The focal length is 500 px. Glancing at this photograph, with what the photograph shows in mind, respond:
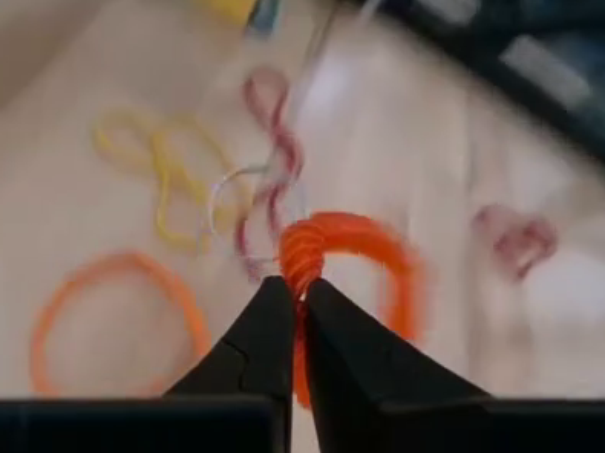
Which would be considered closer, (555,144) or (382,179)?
(382,179)

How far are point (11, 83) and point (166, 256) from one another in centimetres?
10.5

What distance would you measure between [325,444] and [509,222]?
32.1cm

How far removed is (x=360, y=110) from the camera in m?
0.348

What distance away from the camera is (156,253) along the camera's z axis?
0.651 feet

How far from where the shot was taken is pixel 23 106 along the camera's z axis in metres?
0.202

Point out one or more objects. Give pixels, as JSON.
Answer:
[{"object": "orange coiled rubber band", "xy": [363, 247]}]

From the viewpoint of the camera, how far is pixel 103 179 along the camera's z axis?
20.4 cm

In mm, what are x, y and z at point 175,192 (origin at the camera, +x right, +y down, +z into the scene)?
(-58, -16, 221)

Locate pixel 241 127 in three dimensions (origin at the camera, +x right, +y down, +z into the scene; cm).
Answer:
(-3.4, -5.5, 27.1)

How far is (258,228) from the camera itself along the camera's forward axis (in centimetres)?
23.6

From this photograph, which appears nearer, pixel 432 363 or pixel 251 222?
pixel 432 363

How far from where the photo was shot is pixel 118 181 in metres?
0.207

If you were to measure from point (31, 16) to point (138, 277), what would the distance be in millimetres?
152

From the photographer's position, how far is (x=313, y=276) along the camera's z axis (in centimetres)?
10.8

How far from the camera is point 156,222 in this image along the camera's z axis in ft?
0.677

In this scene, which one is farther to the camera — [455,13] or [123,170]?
[455,13]

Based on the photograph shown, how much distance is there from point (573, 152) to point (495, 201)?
0.648ft
